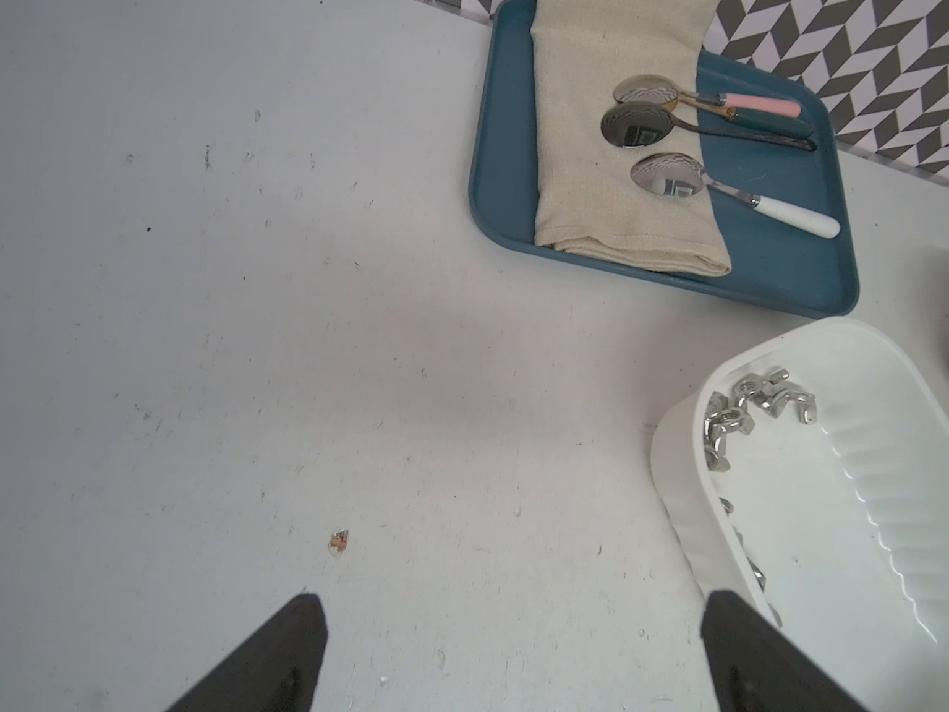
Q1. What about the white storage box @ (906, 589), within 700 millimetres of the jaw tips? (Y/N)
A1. Y.

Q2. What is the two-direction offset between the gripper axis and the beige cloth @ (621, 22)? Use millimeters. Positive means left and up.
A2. (-115, 160)

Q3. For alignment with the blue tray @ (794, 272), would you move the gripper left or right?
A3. right

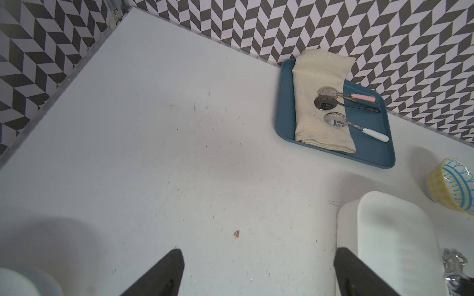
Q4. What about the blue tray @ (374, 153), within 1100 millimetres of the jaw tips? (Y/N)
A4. Y.

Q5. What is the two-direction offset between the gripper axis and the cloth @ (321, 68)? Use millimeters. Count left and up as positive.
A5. (-193, 78)

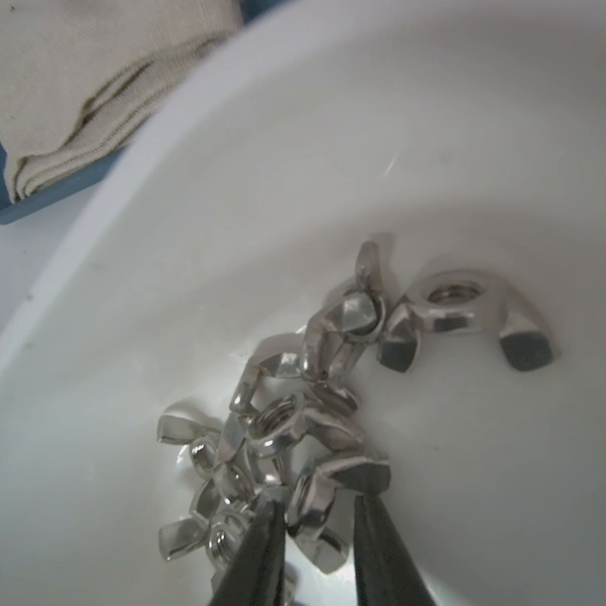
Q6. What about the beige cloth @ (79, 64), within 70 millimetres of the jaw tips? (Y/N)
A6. N.

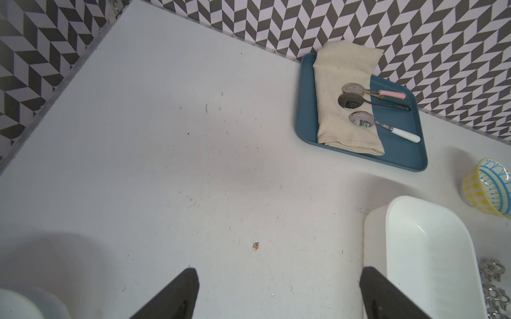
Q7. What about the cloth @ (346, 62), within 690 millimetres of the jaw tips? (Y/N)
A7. Y.

